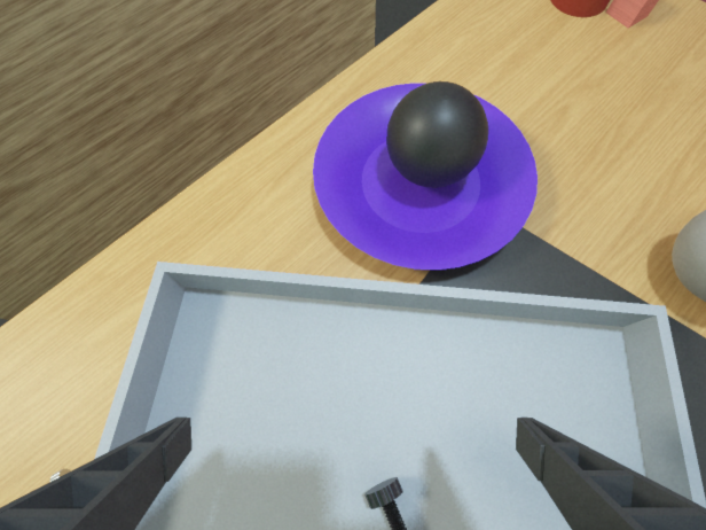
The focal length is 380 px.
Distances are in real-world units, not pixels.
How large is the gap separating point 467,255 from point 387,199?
7.2 cm

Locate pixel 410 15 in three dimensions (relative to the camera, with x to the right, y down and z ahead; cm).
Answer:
(20.5, -88.1, 132.6)

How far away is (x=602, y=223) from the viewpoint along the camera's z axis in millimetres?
265

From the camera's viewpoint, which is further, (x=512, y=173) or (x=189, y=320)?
(x=512, y=173)

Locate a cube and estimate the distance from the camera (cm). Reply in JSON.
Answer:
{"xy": [633, 6], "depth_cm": 32.5}

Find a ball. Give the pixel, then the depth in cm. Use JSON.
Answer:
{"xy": [437, 134], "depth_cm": 22.0}

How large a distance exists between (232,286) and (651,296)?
0.274 m

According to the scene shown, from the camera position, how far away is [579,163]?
0.285 m

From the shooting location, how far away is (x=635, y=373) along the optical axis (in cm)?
22.0

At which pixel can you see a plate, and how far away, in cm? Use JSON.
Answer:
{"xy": [412, 210], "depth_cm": 26.9}

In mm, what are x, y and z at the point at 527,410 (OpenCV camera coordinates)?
(103, 85, 218)

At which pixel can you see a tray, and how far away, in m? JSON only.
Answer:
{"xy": [386, 404], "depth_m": 0.222}

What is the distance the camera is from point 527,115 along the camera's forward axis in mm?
304

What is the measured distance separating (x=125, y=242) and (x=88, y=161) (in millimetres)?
303

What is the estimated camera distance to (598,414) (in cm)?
21.6

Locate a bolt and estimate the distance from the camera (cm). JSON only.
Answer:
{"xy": [385, 499], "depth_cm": 18.8}

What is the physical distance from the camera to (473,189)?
274mm

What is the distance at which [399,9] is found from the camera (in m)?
1.339

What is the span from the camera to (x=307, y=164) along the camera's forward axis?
0.292m

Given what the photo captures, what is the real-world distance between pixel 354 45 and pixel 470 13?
409 mm
